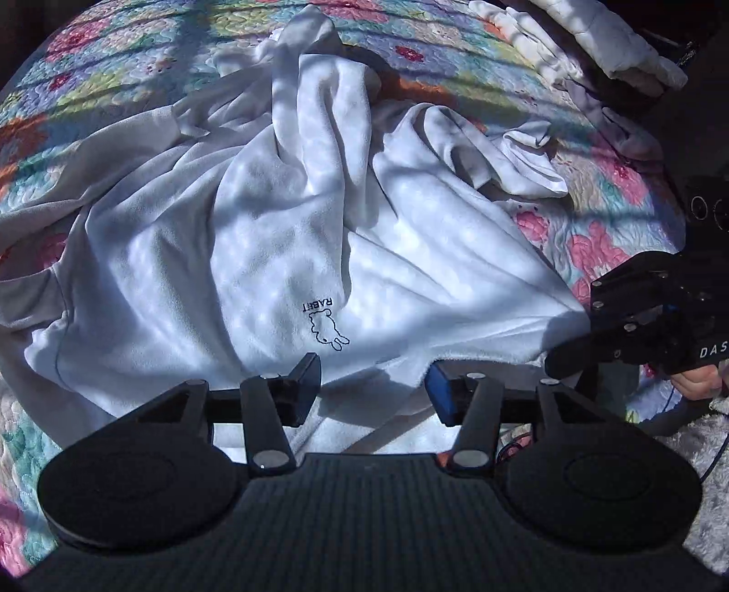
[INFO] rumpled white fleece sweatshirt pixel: (255, 237)
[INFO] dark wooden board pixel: can't see any dark wooden board
